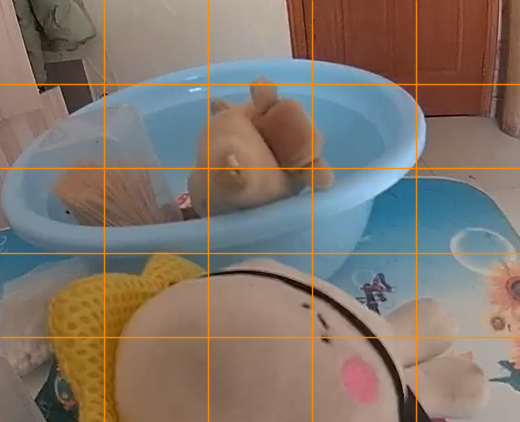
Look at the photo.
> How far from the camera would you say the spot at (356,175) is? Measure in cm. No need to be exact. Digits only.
17
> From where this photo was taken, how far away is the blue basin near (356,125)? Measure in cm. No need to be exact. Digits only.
29
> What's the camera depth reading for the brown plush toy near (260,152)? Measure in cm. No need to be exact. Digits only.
15
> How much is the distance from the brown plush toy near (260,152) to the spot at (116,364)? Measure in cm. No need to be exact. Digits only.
9
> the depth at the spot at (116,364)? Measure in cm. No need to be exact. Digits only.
9
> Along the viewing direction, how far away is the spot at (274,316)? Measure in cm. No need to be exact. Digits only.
9
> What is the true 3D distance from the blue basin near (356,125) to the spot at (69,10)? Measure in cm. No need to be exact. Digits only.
115
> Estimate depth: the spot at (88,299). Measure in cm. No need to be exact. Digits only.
10
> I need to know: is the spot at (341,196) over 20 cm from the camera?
no
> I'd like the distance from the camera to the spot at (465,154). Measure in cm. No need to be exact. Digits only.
145
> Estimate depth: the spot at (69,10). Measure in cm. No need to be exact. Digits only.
107
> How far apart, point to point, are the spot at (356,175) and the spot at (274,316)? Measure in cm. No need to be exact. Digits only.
9
